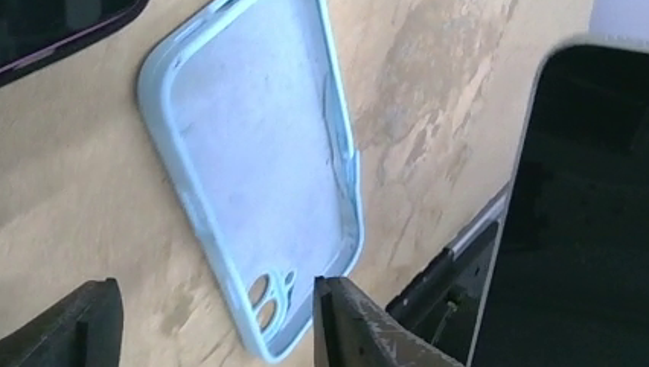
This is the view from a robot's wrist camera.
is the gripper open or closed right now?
it's open
Which is nearer to the camera, would you say: the pale blue phone case at column 258, row 139 or pixel column 288, row 363?
The pale blue phone case at column 258, row 139.
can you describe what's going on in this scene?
a pale blue phone case is lying with its inside facing up on a worn, tan wooden-looking surface, and one of its edges looks damaged. dark, glossy devices sit partly in view at the upper left and on the right. two black gripper fingers reach in from the bottom of the photo.
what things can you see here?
a light blue phone case, dark glossy devices at the left and right edges, and two black gripper fingers on a worn tan surface.
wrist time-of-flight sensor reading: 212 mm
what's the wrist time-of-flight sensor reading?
212 mm
How far is pixel column 306, row 335 from where the picture was taken? No need to be exact.
0.31m.
Which object lies further away from the lens, pixel column 631, row 361 or pixel column 555, row 17?
Pixel column 555, row 17.
Estimate the distance that separates pixel column 306, row 335 and the pale blue phone case at column 258, row 139. No need to be exact.
0.12m.
